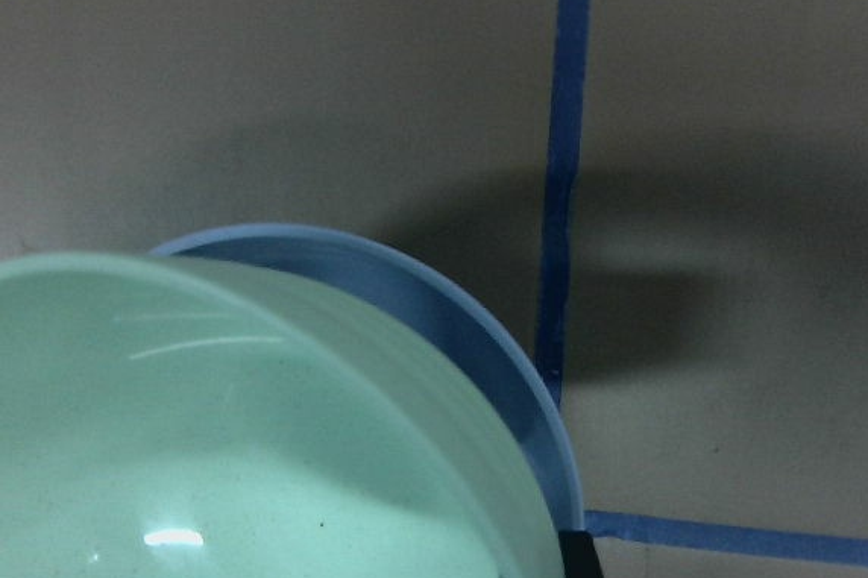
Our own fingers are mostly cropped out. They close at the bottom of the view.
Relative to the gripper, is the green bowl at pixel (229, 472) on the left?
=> Yes
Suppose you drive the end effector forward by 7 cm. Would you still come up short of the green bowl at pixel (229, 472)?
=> No
